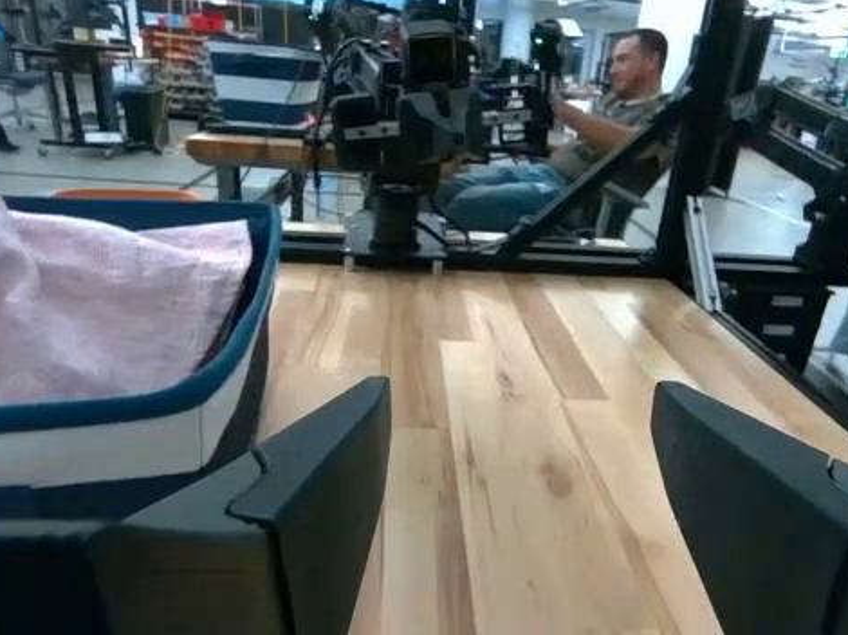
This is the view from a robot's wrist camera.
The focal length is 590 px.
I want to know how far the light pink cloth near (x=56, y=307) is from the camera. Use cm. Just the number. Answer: 27.2
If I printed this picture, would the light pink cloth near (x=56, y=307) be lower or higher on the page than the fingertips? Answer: higher
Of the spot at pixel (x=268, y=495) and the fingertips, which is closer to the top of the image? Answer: the fingertips
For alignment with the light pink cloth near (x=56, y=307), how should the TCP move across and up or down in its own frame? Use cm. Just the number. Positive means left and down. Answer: (+20.5, +3.4)
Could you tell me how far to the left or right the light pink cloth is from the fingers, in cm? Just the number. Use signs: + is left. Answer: +20.5
